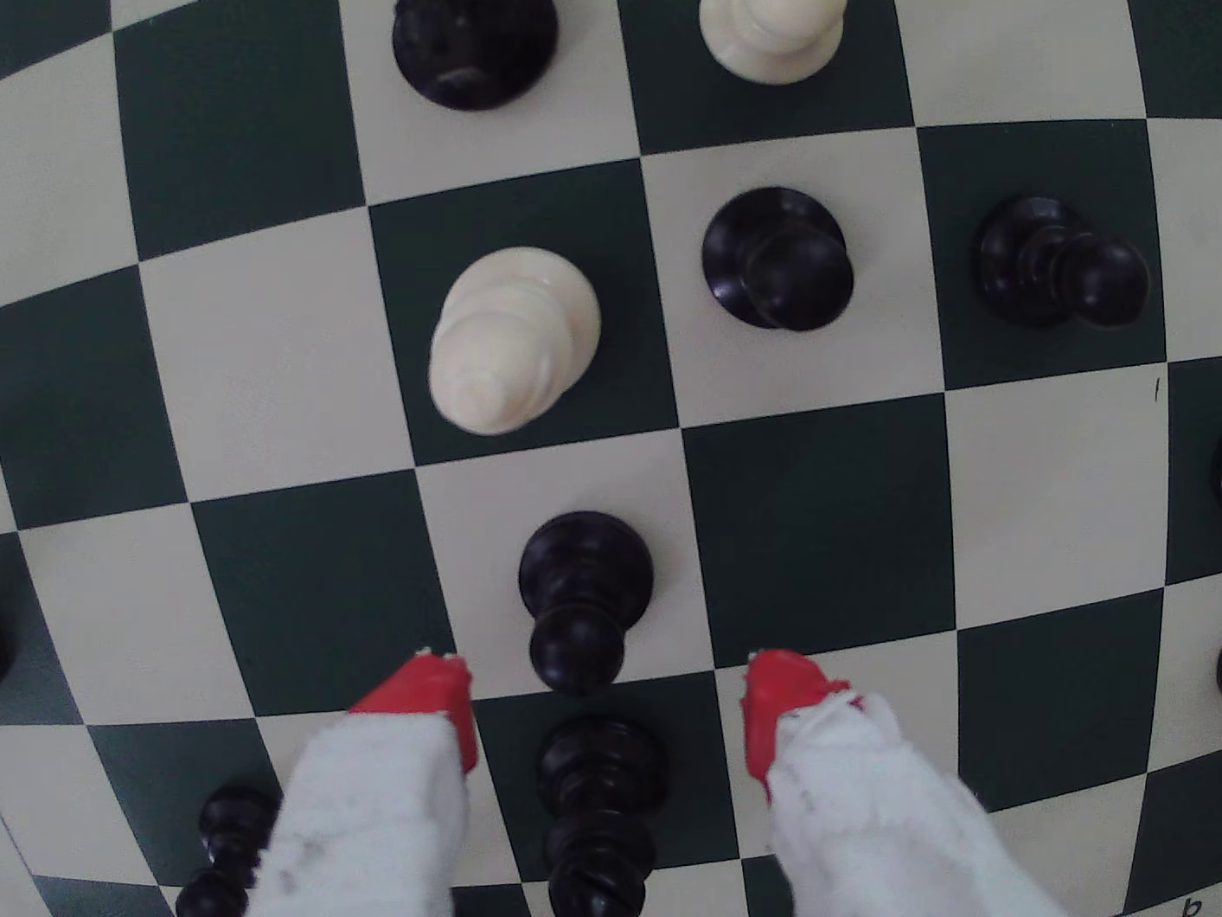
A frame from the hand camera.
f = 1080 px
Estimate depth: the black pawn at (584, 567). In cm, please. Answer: Approx. 14.1 cm.
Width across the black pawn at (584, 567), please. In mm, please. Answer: Approx. 17 mm.
